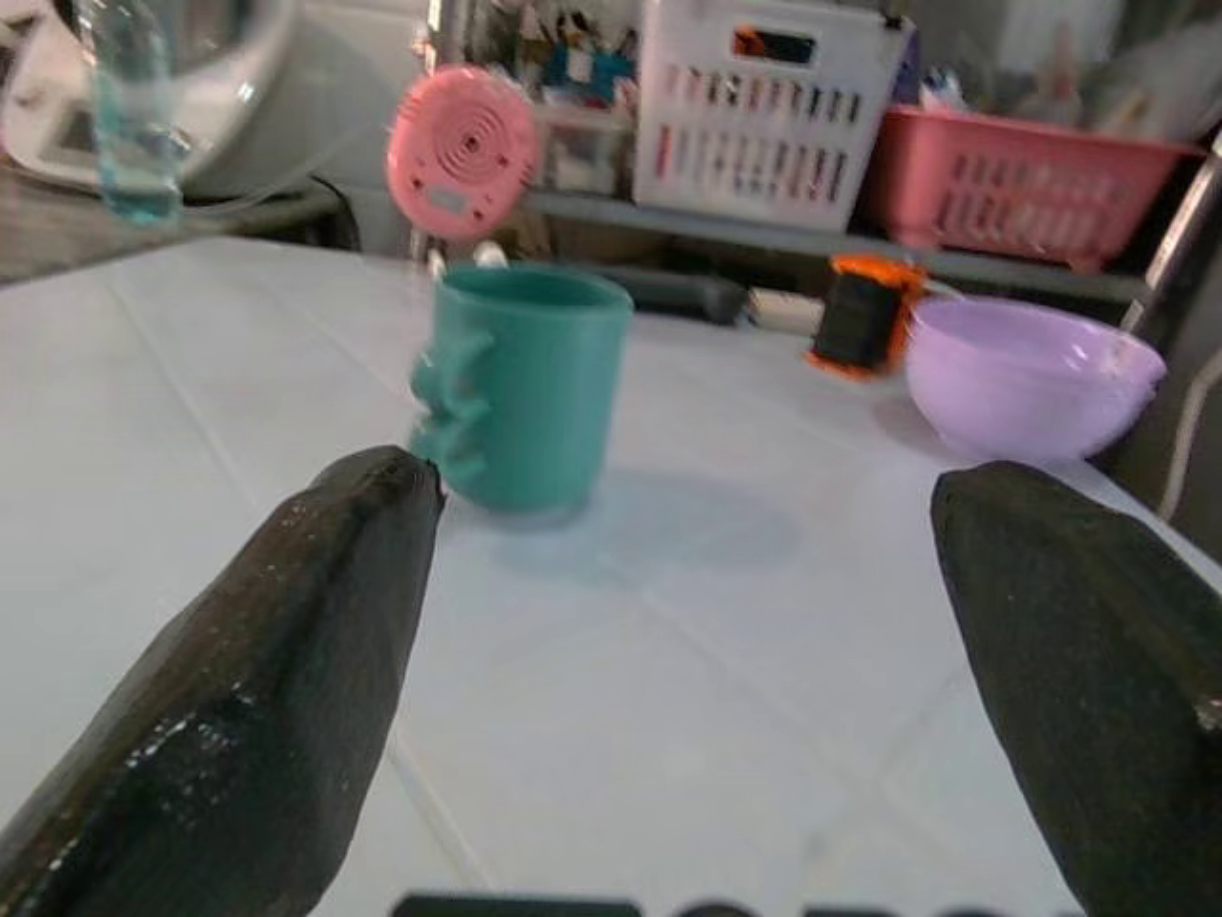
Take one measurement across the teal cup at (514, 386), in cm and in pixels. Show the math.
Actual size ≈ 8.0 cm
Opposite edges: (415, 368), (612, 404)
Size in pixels = sqrt((612 - 415)^2 + (404 - 368)^2) = 200 px
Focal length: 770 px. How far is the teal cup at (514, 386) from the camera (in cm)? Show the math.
Distance from the camera = focal length * actual size / size in pixels = 770 * 8.0 / 200 = 30.8 cm
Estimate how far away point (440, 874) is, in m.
0.181
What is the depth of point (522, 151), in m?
0.725
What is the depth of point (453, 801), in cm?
20.0
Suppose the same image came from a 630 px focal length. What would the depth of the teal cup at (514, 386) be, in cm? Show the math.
Distance from the camera = focal length * actual size / size in pixels = 630 * 8.0 / 200 = 25.2 cm
